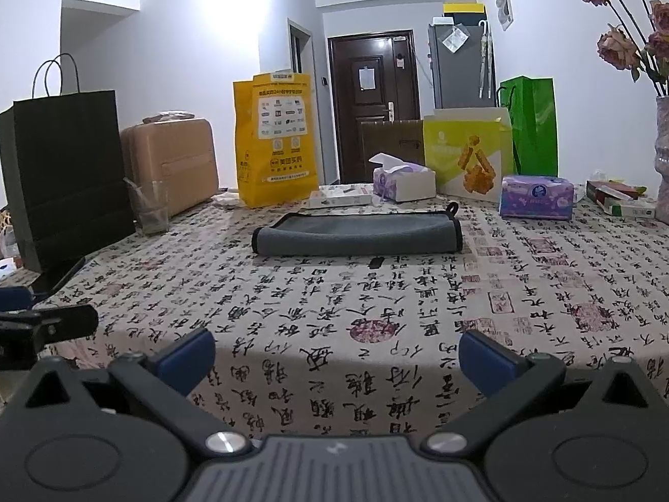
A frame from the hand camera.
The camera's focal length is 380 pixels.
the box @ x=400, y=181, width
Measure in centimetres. 8.8 cm
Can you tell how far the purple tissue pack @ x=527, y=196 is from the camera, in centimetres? 59.7 cm
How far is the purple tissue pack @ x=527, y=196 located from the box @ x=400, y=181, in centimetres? 27.6 cm
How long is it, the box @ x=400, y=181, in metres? 0.154 m
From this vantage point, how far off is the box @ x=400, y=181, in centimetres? 78.2 cm
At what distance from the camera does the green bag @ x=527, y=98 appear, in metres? 0.697 m
